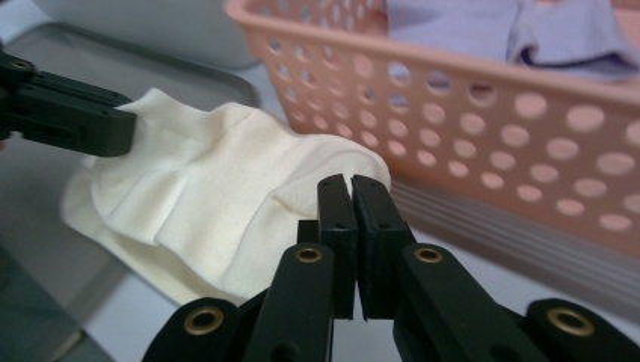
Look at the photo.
Query: Depth to the spot at (290, 18), please. Report lengths in centimeters. Leave out the unit.
Result: 17.6
Query: I want to know how far the spot at (18, 300) is from the camera. Report lengths in centimeters. Leave out the unit.
Result: 17.3
Query: In this picture, how far from the camera is the spot at (107, 311)? Report lengths in centimeters. Leave out the unit.
Result: 16.2
Query: Give me the range from the camera to the spot at (621, 39). Report lengths in centimeters. Leave out the unit.
Result: 17.8
